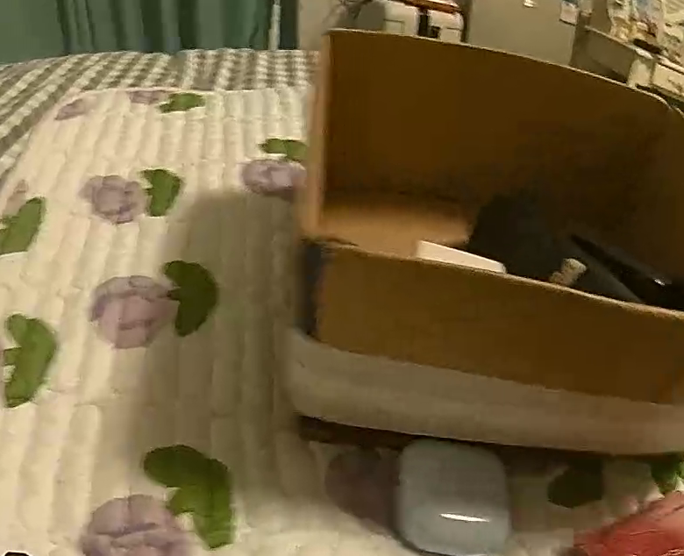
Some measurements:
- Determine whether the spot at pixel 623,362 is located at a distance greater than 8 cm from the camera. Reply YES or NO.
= YES
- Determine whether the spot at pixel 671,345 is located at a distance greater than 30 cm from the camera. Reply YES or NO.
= NO
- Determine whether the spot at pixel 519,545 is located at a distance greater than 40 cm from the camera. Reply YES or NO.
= NO
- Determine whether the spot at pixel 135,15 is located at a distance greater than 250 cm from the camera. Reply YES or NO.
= NO
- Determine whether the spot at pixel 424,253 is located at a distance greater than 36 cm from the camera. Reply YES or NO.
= NO
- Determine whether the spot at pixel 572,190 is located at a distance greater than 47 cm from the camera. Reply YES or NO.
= NO
